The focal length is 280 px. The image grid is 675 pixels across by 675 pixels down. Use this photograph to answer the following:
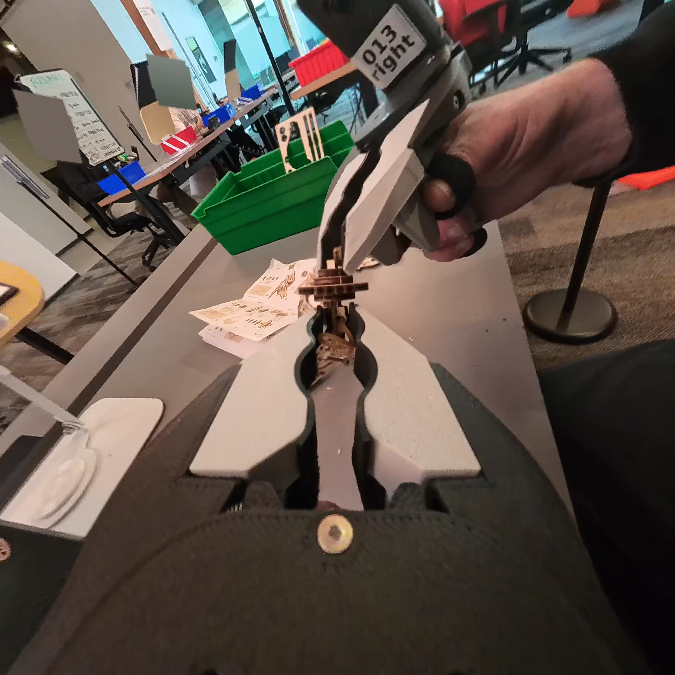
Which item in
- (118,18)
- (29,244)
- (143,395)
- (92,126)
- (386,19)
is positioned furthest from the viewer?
(118,18)

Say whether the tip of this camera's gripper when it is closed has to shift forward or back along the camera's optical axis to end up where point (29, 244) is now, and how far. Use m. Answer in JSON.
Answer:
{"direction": "forward", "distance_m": 3.389}

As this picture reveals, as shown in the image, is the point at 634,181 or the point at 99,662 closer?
the point at 99,662

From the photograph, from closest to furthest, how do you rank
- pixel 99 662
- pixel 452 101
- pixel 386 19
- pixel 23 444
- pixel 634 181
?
pixel 99 662 → pixel 452 101 → pixel 386 19 → pixel 23 444 → pixel 634 181

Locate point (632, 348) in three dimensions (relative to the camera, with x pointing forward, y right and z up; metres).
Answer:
(0.237, 0.247, -0.009)

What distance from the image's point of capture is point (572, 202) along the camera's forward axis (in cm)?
130.8

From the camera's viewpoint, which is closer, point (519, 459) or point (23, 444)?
point (519, 459)

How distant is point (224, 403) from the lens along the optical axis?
0.261 ft

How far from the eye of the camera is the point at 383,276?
35.9cm

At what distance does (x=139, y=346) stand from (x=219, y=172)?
319.1cm

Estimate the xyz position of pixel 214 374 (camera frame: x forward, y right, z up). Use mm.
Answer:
(359, -156, -47)

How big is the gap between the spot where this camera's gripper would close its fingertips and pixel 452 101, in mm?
114

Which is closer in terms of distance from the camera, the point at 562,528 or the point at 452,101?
the point at 562,528

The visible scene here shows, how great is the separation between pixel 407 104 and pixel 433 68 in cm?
2.1

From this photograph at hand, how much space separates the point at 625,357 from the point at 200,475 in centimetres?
31.1

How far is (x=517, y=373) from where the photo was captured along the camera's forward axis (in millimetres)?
219

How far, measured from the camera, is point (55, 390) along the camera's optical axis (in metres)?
0.497

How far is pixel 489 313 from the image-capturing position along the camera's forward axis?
0.864ft

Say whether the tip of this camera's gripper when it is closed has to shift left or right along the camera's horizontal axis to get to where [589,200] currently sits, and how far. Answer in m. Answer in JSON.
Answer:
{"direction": "right", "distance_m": 1.134}

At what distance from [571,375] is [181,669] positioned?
0.986 feet

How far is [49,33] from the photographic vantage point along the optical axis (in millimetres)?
4367

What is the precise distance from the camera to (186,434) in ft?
0.233

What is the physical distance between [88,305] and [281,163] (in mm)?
3542

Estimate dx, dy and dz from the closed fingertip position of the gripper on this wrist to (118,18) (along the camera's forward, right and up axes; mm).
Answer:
(4371, -3501, 5080)

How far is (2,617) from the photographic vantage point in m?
0.191

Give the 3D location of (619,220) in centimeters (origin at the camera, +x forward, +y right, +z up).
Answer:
(113.3, 112.9, 46.6)

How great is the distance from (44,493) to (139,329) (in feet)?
0.947
